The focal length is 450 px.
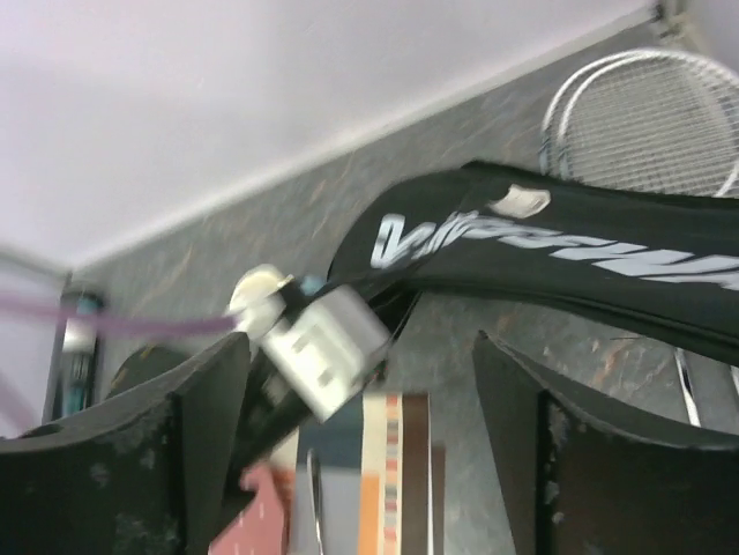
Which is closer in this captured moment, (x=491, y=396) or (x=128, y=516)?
(x=128, y=516)

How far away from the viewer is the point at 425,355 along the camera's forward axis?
1.769ft

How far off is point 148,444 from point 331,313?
13.4cm

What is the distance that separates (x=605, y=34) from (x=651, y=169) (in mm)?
221

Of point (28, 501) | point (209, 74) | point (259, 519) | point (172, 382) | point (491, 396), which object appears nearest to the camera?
point (28, 501)

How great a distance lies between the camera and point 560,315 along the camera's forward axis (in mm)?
488

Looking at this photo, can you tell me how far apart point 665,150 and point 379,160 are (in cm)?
36.6

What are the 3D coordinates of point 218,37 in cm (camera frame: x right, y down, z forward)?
(-18.5, -30.0, 55.7)

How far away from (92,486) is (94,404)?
861 millimetres

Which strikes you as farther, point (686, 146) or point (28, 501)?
point (686, 146)

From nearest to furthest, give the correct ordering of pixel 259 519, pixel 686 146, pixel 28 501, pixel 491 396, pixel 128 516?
pixel 28 501 → pixel 128 516 → pixel 491 396 → pixel 686 146 → pixel 259 519

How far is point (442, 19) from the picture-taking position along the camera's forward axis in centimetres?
57.3

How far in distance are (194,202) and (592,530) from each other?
856 mm

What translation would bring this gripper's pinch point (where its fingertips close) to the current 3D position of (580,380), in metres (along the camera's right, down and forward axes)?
(0.218, 0.083, 0.307)

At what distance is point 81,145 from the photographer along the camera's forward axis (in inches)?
26.94

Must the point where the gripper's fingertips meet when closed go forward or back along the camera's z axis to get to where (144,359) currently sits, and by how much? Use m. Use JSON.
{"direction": "forward", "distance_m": 0.099}

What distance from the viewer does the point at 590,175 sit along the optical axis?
0.525m

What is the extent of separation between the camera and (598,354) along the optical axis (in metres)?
0.457

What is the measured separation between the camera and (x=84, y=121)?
2.128ft

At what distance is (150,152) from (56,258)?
41.3cm

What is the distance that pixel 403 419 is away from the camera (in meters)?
0.524

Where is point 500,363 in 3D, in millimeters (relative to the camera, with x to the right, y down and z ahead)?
(35, 22, 119)

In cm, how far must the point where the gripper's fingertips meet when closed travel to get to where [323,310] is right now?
6.3

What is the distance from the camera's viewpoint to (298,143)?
0.734m

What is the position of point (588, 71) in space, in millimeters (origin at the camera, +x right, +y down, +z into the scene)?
(284, -266, 574)

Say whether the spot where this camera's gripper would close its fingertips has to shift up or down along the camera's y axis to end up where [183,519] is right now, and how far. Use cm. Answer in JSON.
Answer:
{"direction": "down", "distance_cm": 3.0}
